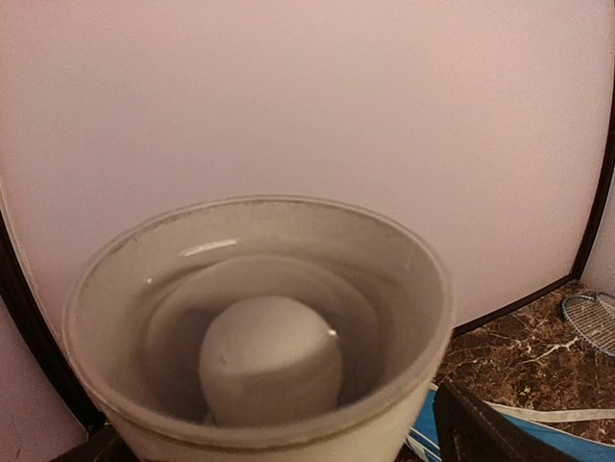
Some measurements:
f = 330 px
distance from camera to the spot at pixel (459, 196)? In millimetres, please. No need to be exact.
463 millimetres.

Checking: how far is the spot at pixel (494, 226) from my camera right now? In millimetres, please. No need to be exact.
519 millimetres.

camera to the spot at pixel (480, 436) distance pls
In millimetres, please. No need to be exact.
64 millimetres.

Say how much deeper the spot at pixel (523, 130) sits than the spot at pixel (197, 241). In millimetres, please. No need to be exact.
360 millimetres.

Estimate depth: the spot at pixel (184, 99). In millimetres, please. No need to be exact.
300 millimetres.

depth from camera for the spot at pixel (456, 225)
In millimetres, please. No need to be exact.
484 millimetres.

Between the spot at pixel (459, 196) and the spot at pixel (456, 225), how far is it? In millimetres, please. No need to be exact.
49 millimetres.

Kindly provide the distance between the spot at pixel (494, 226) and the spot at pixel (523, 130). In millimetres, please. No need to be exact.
179 millimetres.

